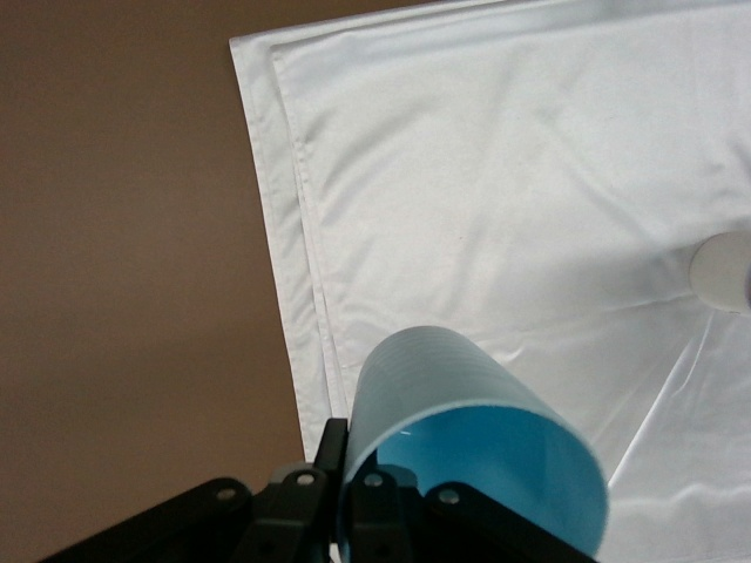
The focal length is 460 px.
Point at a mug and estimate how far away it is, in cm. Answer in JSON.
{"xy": [725, 270], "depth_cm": 45.8}
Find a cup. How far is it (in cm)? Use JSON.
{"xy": [445, 387], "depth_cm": 12.7}
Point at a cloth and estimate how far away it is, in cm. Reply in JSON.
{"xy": [493, 176], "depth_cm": 49.7}
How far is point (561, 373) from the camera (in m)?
0.534
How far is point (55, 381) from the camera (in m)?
0.530
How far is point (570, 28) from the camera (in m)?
0.472
